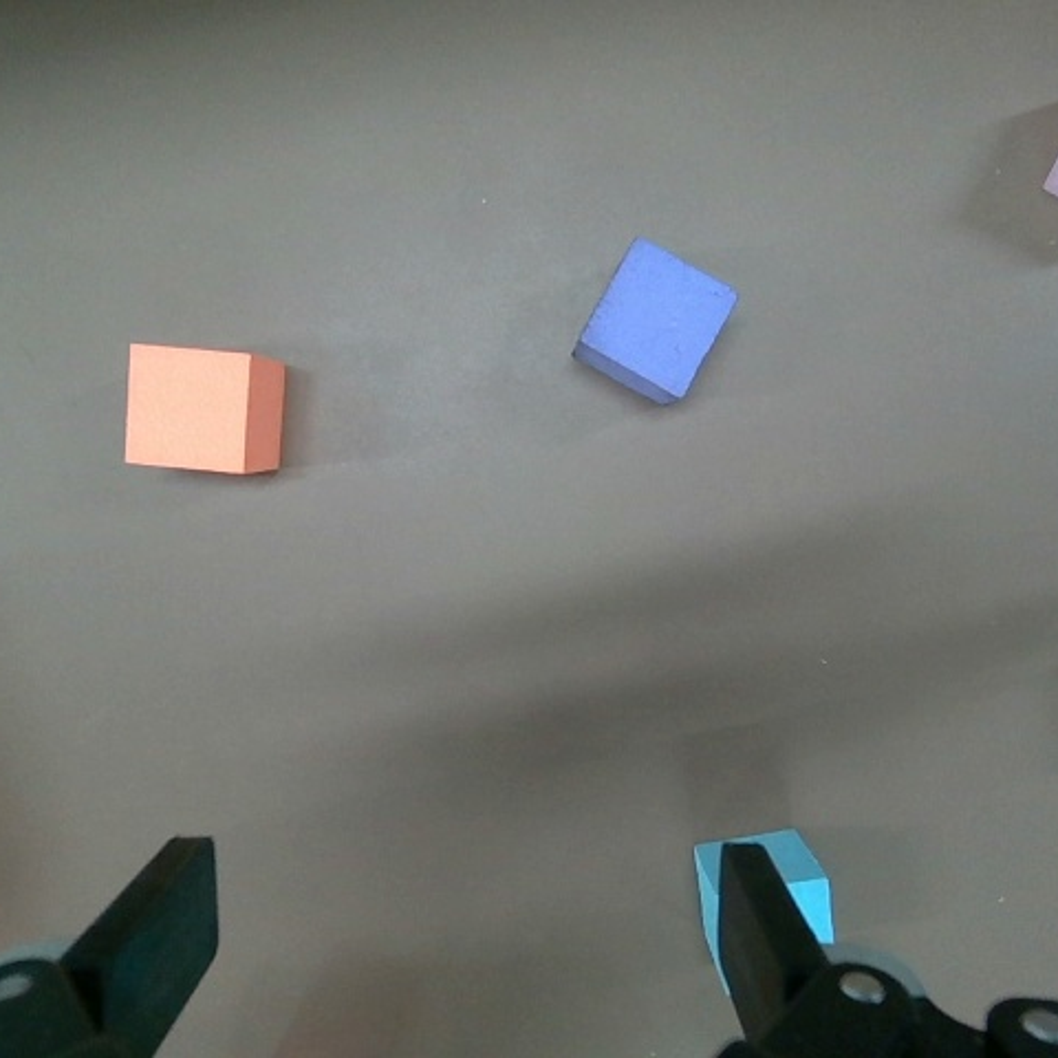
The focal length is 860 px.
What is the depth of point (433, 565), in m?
0.490
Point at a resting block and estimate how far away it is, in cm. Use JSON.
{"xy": [657, 320], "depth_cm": 41.7}
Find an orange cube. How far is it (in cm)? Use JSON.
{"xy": [201, 406], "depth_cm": 41.9}
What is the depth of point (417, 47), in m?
0.464
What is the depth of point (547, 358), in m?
0.479
